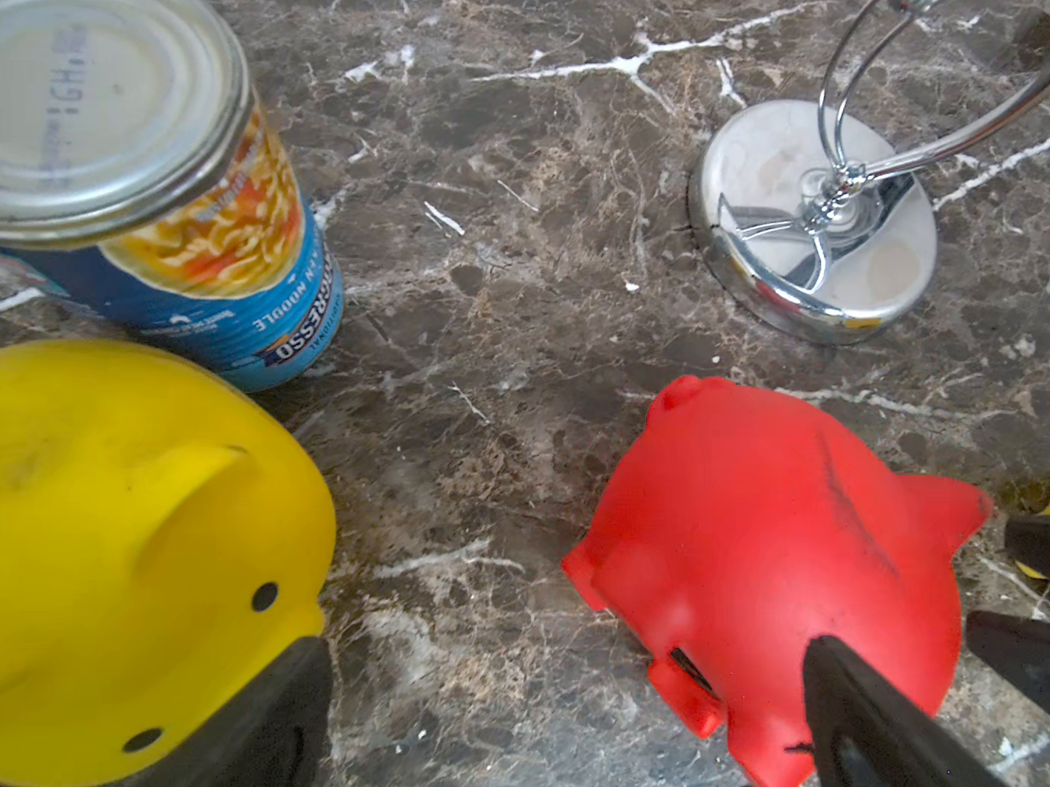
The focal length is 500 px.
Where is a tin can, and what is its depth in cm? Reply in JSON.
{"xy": [64, 124], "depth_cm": 12.4}
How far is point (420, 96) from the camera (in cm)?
28.2
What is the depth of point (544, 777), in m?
0.19
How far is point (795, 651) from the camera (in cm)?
12.4
